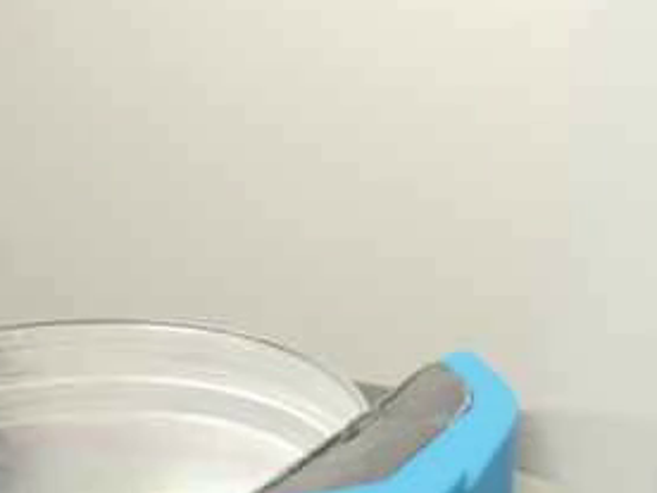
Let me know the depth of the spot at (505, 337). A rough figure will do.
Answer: ~102 centimeters.
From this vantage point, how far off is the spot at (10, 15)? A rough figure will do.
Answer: ~116 centimeters.
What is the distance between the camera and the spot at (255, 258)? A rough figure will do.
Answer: ~109 centimeters.
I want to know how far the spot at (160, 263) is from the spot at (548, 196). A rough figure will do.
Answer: ~40 centimeters.
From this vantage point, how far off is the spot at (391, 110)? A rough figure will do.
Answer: ~104 centimeters.
